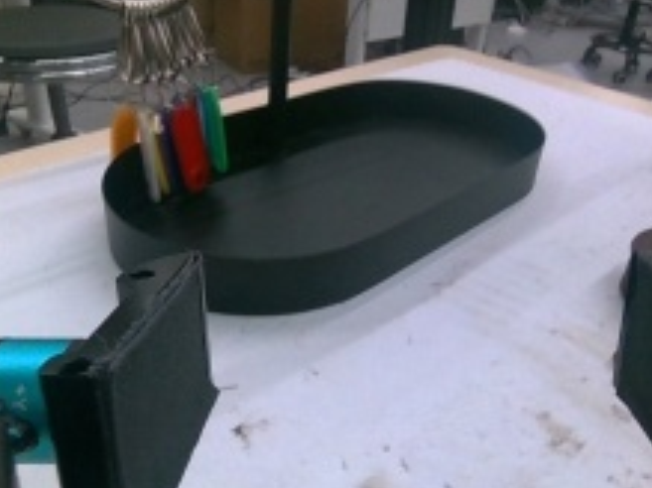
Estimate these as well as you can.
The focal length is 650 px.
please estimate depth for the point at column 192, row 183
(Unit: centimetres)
36.0 centimetres

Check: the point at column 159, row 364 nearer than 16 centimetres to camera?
yes

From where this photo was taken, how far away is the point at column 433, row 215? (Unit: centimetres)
32.4 centimetres

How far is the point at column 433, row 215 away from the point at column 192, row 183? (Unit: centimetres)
13.4 centimetres

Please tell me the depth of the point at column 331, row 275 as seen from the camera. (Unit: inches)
11.2 inches

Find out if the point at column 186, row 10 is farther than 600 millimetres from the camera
no

